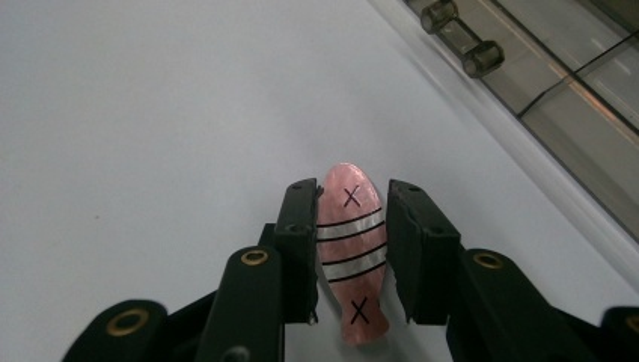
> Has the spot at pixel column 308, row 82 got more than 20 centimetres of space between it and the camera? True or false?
false
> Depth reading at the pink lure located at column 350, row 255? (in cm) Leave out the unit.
9.1
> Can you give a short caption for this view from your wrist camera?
Gripper around a striped pink fish
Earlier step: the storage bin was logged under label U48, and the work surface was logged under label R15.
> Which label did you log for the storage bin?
The storage bin was logged under label U48.
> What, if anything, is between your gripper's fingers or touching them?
A small pink fish-shaped object with white and black stripes is between the fingers.
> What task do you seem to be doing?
Picking up or placing a small object
